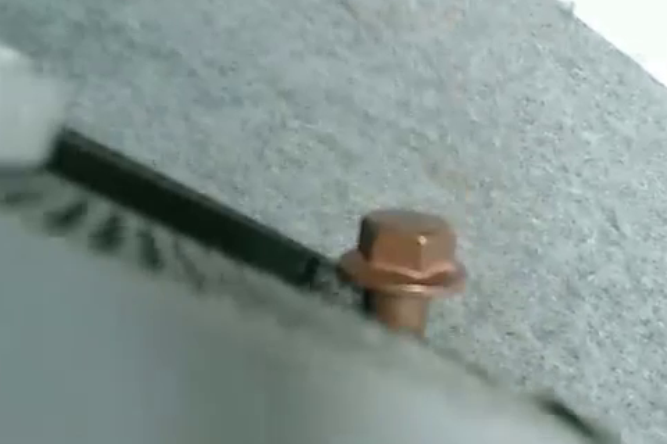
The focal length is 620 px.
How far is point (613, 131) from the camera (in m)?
0.361
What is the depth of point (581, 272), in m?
0.279
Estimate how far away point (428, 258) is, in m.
0.085
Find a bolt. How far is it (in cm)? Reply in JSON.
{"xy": [403, 262], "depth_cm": 8.5}
